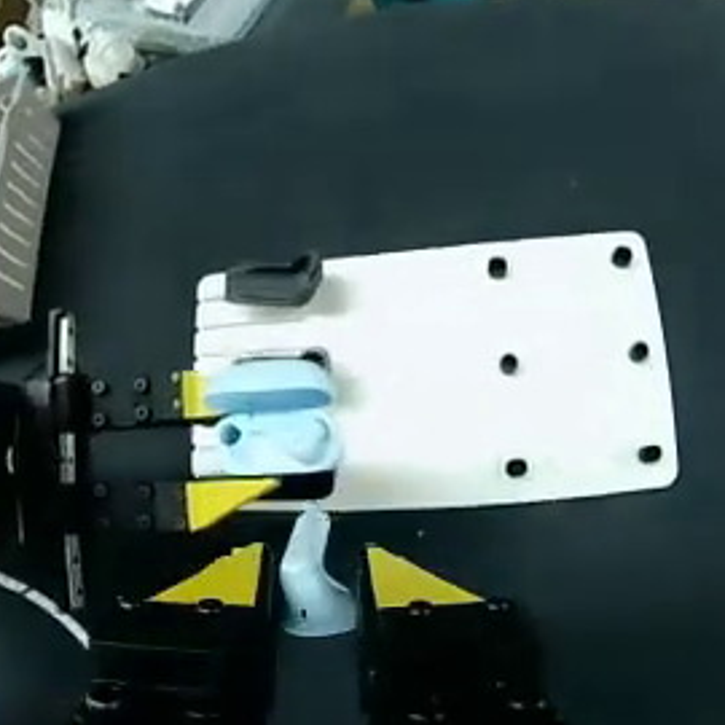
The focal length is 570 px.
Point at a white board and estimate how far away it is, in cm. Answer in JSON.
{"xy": [417, 331], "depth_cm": 33.8}
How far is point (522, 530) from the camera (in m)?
0.299
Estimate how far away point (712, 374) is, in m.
0.287
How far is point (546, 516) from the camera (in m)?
0.297
